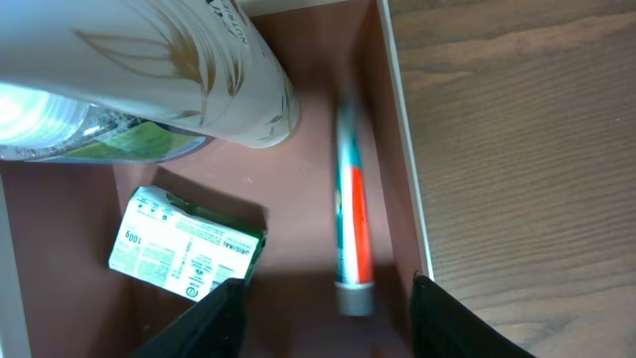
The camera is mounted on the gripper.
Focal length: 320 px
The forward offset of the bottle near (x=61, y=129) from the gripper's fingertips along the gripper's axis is 41 mm.
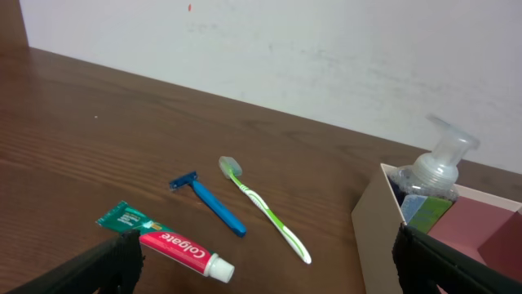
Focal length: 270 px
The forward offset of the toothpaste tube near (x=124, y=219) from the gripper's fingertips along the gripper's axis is 142 mm.
